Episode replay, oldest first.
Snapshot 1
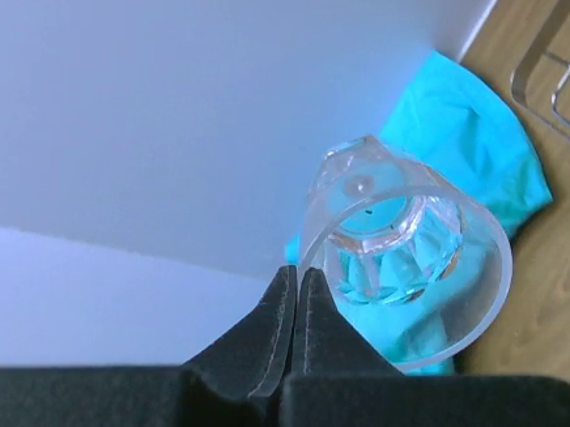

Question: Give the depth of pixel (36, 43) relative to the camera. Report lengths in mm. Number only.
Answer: 541

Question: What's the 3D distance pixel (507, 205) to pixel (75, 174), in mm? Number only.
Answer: 486

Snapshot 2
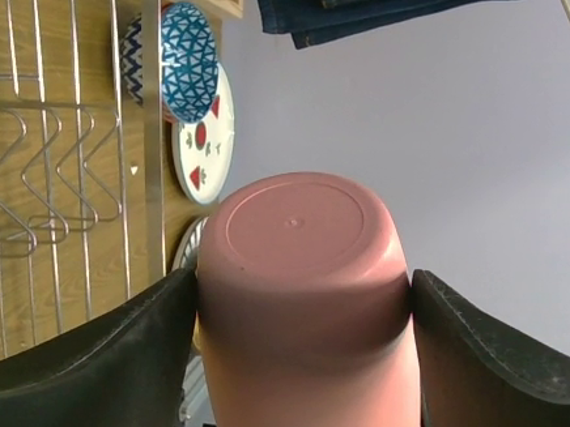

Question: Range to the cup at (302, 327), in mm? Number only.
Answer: 120

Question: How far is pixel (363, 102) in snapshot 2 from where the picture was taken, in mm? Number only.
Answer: 801

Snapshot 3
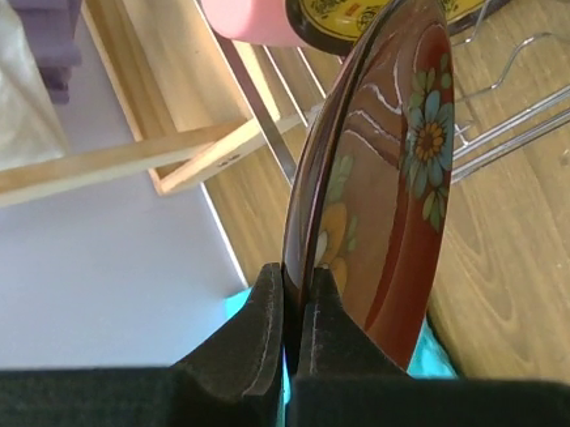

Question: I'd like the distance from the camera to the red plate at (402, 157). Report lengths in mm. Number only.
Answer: 192

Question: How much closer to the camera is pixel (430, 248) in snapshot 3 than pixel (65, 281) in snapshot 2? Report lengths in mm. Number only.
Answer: 260

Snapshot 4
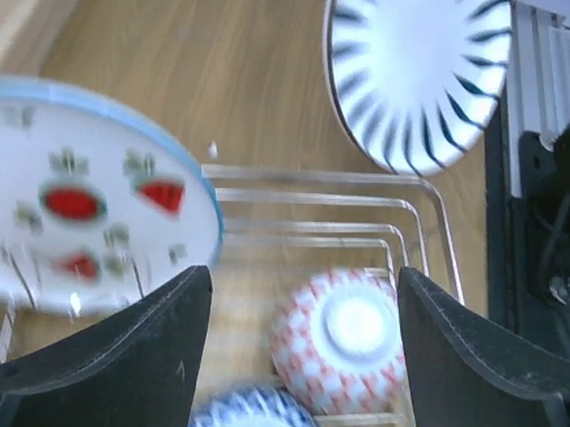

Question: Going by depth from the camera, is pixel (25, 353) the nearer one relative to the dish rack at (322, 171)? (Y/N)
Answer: Y

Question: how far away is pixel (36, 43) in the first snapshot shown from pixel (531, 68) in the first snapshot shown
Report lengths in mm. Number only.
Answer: 475

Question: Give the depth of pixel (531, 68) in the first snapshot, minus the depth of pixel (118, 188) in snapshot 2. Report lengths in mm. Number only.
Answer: -218

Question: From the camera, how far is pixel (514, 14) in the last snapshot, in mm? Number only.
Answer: 662

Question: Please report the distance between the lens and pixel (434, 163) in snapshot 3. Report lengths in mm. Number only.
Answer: 211

